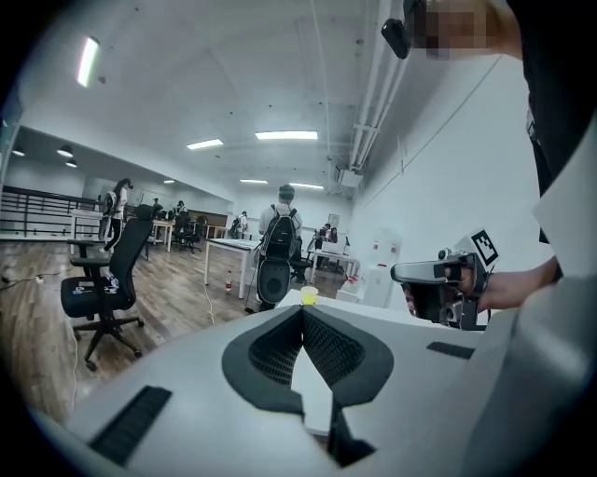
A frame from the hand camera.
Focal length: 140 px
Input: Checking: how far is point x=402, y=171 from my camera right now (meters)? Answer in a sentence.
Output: In camera coordinates, point x=402, y=171 has a depth of 1.49 meters.
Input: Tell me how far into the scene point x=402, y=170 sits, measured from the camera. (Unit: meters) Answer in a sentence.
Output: In this image, the depth of point x=402, y=170 is roughly 1.50 meters.
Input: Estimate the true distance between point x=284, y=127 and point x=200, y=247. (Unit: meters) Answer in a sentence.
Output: The vector from point x=284, y=127 to point x=200, y=247 has a length of 4.47 meters.
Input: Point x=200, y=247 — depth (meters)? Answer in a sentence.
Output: The distance from the camera to point x=200, y=247 is 4.24 meters.
